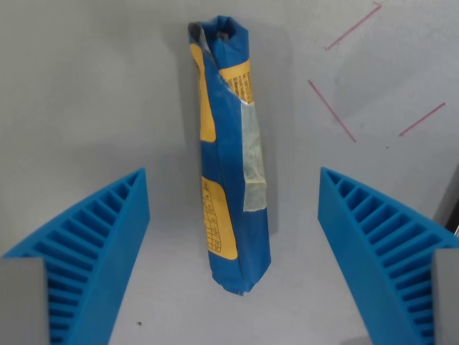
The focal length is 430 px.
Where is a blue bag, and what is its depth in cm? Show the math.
Location: (233, 172)
Edge pixels: (219, 16), (242, 293)
Apparent span = sqrt((242 - 219)^2 + (293 - 16)^2) = 278 px
True span ≈ 15.4 cm
Depth = focal length * true span / apparent span = 430 * 15.4 / 278 = 23.8 cm
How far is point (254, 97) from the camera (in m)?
0.24
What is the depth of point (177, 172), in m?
0.26
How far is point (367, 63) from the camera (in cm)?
23.0
